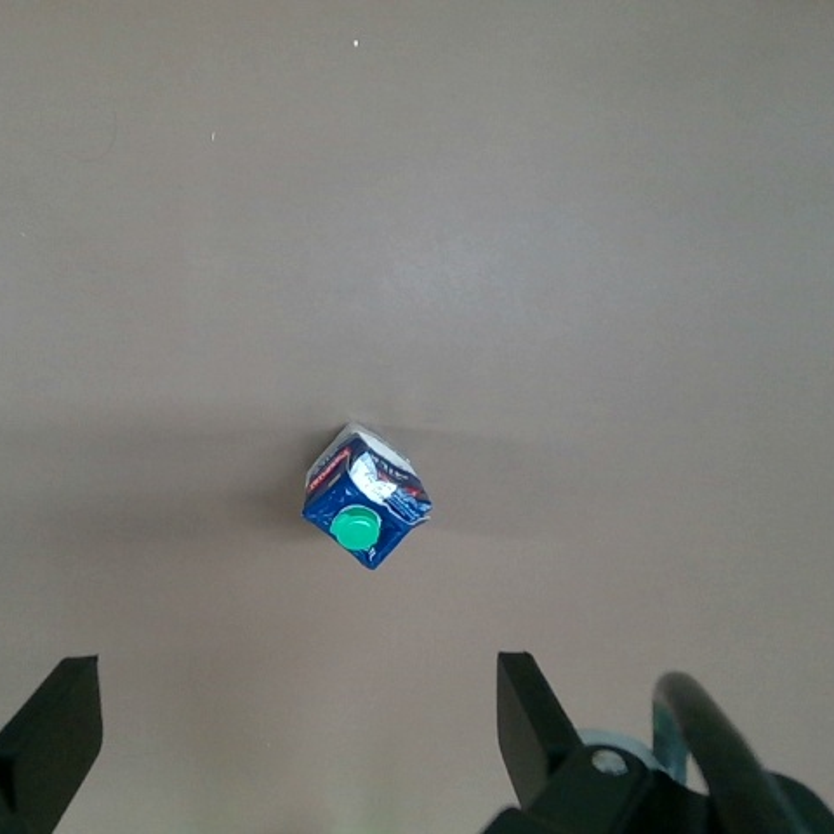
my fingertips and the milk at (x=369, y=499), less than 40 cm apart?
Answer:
yes
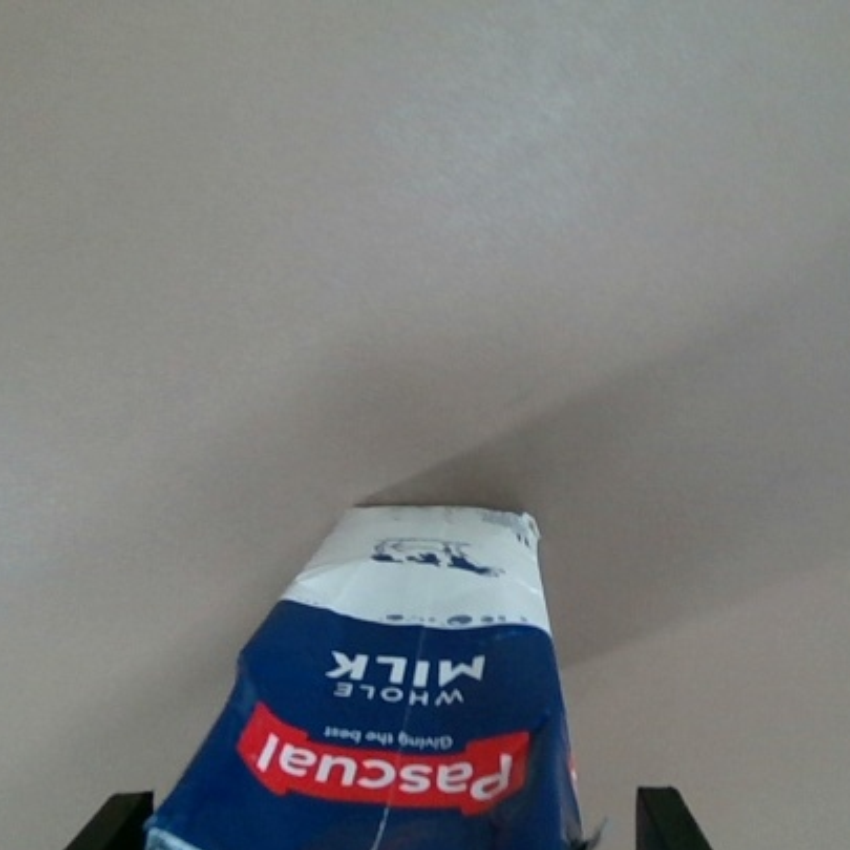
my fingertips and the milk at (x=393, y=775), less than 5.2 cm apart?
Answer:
yes
